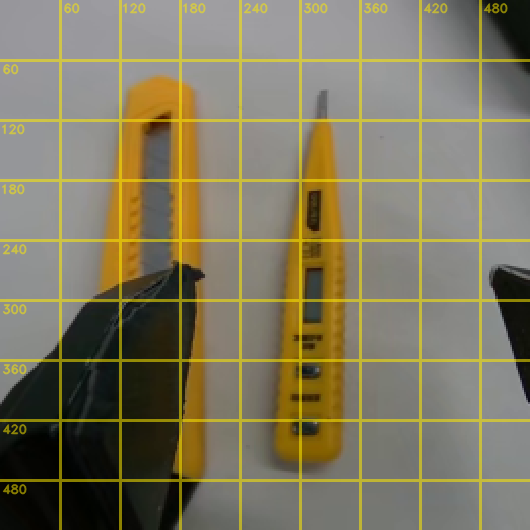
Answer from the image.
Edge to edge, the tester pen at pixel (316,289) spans 2 cm.
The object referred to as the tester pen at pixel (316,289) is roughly 12 cm long.
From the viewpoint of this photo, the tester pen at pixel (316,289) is 14 cm away.
